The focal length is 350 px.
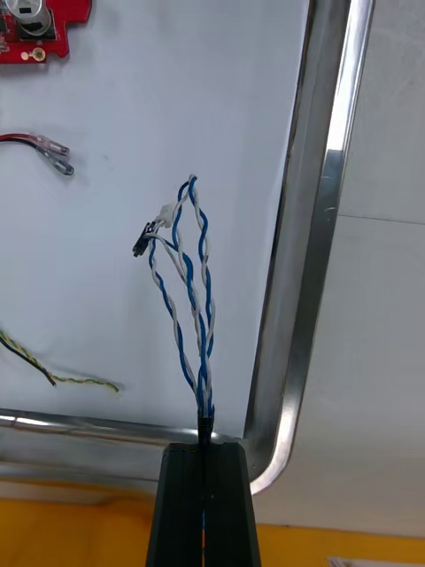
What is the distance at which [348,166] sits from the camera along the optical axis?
0.194m

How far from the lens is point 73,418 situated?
0.722 feet

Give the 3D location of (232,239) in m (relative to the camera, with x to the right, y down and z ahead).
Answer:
(0.016, -0.025, 0.200)

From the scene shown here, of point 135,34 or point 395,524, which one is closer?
point 135,34

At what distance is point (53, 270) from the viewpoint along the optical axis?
0.202 metres

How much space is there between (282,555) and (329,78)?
270 mm

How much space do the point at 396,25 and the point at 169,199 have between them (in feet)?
0.491

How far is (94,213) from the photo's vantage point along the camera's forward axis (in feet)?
0.644

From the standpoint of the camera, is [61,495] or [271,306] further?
[61,495]

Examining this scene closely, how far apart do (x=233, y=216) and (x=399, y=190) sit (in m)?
0.096

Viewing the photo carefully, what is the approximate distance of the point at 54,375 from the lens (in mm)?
215

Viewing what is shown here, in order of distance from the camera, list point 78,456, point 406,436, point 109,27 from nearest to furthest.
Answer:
point 109,27 → point 78,456 → point 406,436

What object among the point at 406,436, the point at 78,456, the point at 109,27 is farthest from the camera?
the point at 406,436

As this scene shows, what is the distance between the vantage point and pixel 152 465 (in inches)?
8.05

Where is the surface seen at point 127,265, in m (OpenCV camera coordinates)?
(-0.044, -0.010, 0.202)

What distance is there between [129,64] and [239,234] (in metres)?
0.107

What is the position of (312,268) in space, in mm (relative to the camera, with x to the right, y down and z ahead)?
(53, -7, 174)

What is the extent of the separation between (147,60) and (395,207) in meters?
0.158

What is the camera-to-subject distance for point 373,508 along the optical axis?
239 millimetres

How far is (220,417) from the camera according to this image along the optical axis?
0.221m

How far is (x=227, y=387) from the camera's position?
217mm

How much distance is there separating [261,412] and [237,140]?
0.157 m
